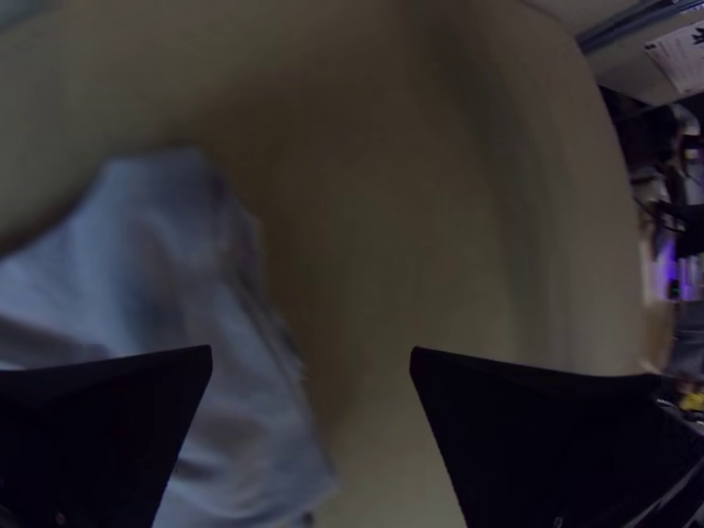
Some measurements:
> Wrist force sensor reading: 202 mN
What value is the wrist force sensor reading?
202 mN
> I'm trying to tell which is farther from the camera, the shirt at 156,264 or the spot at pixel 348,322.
the spot at pixel 348,322
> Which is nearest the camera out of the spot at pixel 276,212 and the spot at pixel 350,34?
the spot at pixel 276,212
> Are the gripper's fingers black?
Yes, the gripper's fingers are black.
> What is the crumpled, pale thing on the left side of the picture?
A piece of cloth
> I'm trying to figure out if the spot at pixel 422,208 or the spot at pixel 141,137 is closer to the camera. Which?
the spot at pixel 141,137
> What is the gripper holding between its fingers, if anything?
Nothing
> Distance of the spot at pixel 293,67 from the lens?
approx. 8.9 inches
